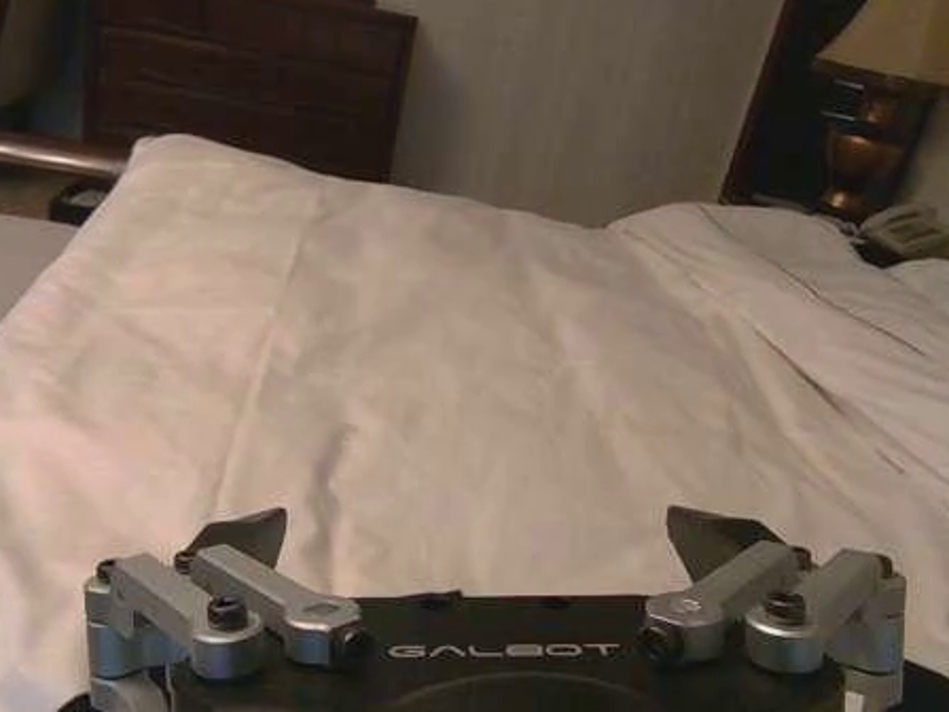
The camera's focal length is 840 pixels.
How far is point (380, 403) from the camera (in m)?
0.876
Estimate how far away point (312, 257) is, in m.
1.222
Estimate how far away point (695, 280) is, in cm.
152.1
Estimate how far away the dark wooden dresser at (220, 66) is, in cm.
297.6
